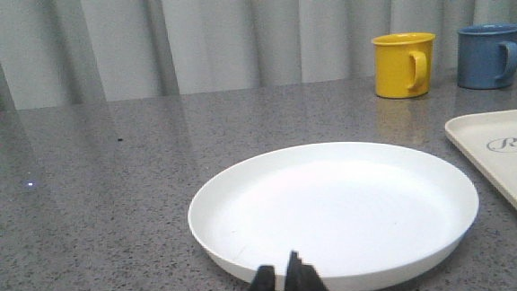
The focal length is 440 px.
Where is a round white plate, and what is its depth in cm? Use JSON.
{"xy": [333, 210], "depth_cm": 30.8}
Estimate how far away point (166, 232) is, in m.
0.307
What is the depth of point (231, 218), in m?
0.307
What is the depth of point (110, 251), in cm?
28.9
